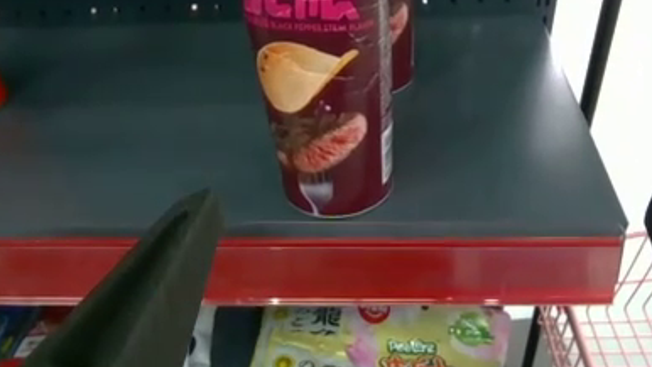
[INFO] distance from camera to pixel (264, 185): 353 mm
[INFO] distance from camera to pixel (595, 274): 294 mm
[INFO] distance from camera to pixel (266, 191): 346 mm
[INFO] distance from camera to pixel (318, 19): 245 mm
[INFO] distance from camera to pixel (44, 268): 339 mm
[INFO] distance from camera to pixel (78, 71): 506 mm
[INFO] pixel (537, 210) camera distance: 304 mm
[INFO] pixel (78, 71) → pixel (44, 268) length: 225 mm
